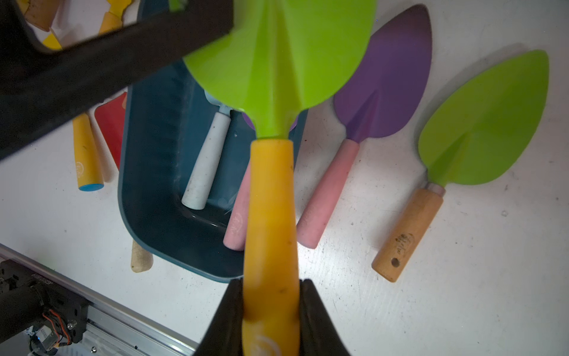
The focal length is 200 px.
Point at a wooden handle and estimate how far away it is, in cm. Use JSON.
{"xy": [390, 261], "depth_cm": 17.2}
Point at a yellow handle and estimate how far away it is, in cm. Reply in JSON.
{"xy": [271, 287], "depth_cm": 6.8}
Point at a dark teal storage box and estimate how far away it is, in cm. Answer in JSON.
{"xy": [170, 113], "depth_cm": 23.4}
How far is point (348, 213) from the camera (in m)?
0.211
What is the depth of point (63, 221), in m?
0.319
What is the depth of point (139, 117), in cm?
20.0
